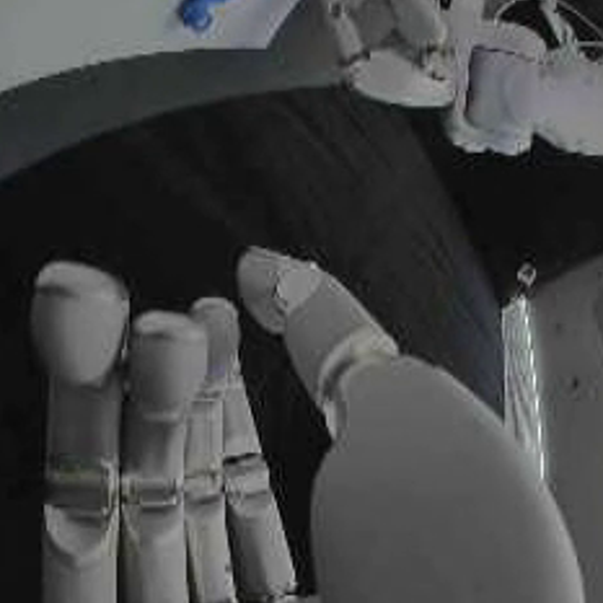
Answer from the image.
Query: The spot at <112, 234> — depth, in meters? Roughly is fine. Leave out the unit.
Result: 0.65
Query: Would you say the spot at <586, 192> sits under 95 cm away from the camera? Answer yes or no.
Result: no
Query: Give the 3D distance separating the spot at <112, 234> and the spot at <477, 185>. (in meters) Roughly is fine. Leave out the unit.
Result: 2.58
